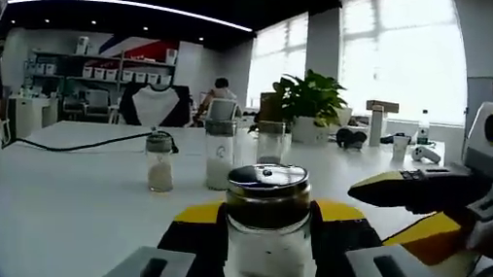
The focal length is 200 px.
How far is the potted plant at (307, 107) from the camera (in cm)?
103.2
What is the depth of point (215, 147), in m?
0.33
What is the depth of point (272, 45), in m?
3.98
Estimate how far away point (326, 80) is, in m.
0.96
